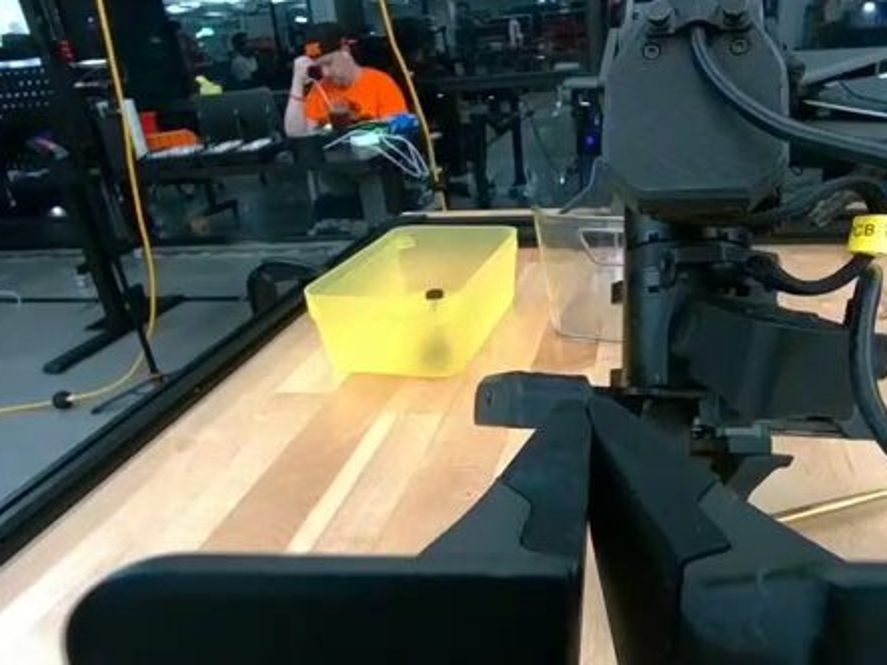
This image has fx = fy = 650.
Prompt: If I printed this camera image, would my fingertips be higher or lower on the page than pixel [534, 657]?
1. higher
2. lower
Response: 1

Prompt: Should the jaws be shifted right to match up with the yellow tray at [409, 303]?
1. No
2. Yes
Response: 1

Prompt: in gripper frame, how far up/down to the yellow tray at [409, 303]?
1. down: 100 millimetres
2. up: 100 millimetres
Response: 1

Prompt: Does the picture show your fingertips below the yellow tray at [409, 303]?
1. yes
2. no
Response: 1

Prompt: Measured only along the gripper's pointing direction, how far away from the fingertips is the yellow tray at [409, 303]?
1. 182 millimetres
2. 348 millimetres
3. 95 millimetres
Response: 2

